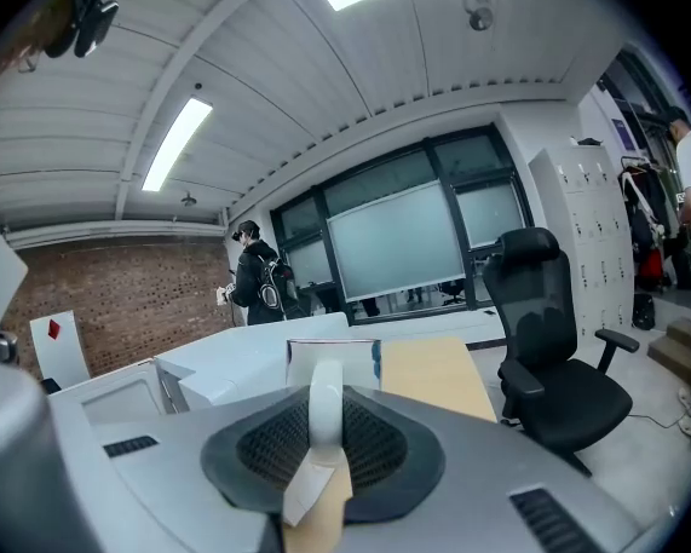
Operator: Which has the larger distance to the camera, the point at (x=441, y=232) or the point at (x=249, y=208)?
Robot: the point at (x=249, y=208)
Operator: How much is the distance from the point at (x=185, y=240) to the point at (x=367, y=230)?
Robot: about 2.99 m
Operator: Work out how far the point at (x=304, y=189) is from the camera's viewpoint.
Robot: about 2.70 m
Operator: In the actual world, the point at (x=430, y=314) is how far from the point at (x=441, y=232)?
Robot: about 1.04 m
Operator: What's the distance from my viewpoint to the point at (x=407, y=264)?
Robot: about 2.39 m
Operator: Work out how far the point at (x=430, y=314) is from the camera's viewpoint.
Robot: about 2.28 m
